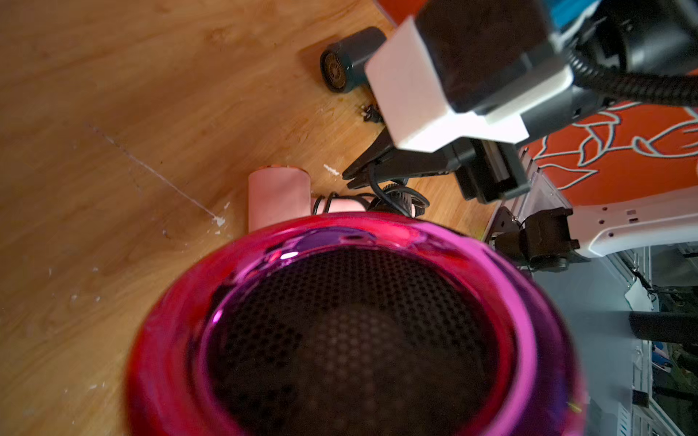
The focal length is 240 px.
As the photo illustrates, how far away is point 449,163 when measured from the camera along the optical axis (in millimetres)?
139

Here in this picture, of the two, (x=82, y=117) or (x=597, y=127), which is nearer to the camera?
(x=82, y=117)

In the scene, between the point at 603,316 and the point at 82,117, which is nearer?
the point at 82,117

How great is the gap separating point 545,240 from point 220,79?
21.76 inches

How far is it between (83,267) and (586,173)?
3.031 feet

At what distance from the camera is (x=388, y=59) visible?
0.242 feet

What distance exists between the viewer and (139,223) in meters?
0.282

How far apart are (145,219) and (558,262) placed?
22.63 inches

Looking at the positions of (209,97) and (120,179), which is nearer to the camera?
(120,179)

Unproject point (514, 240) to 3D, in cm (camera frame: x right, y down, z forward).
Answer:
(30.0, 3.7, 43.8)

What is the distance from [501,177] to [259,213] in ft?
0.763

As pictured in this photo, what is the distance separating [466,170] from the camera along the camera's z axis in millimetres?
168

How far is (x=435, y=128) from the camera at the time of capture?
6.9 cm

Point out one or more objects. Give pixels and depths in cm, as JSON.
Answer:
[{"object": "black hair dryer", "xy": [357, 61], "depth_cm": 38.7}]

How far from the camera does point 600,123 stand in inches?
20.08

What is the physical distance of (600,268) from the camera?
631mm

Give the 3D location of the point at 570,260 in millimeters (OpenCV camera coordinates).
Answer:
(342, 61, 374)

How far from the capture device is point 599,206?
0.341 metres
